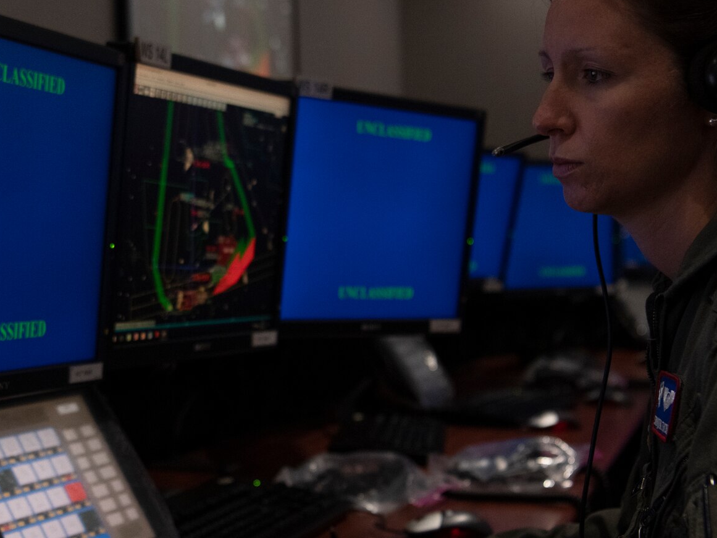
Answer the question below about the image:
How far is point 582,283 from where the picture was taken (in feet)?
10.5

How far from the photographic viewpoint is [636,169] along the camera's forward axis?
0.94 meters

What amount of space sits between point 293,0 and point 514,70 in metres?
2.03

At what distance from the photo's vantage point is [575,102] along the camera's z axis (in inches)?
38.1

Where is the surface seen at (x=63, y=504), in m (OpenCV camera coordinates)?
(-0.33, 0.26, 1.02)

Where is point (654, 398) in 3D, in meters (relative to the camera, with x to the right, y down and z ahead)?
(0.29, 0.13, 0.91)

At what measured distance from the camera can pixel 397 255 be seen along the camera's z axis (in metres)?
1.82

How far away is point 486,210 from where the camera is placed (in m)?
2.65

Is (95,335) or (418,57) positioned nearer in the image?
(95,335)

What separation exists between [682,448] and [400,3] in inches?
194

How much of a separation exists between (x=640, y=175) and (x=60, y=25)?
5.00 feet

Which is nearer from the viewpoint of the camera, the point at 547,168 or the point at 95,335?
the point at 95,335

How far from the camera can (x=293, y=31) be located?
3.56 m

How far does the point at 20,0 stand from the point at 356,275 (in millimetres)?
877

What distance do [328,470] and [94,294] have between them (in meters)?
0.56

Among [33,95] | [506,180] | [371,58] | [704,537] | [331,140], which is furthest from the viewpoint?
[371,58]

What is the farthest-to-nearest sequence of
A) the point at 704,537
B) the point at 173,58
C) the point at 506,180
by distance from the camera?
the point at 506,180 > the point at 173,58 > the point at 704,537

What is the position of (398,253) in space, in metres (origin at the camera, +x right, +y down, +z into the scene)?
(0.08, -0.03, 1.82)

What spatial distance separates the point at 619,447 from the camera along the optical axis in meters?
1.76

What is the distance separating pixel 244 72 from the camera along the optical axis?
4.79ft

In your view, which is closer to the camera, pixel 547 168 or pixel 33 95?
pixel 33 95

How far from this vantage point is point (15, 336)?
3.57ft

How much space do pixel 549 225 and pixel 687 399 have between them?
229 centimetres
